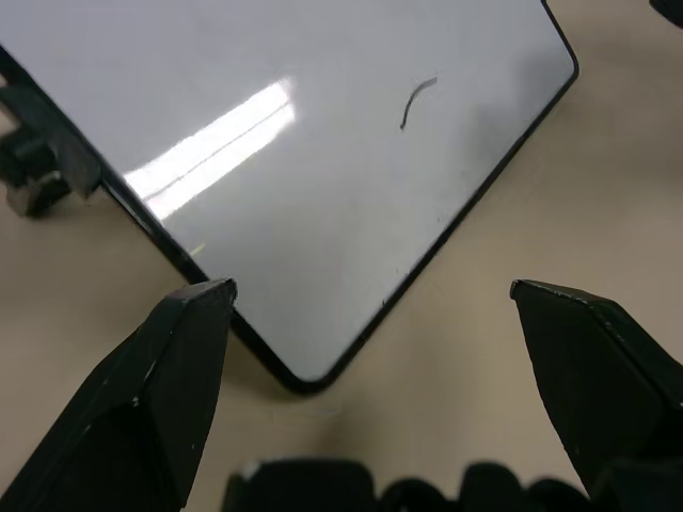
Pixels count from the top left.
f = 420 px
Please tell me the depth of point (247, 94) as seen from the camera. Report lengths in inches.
about 5.7 inches
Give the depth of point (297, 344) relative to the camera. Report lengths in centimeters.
about 13.9 centimeters
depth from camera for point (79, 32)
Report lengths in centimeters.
about 11.9 centimeters
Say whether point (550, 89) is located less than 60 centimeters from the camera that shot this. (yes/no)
yes
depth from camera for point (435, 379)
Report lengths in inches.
about 6.0 inches
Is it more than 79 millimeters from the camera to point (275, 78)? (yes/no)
yes
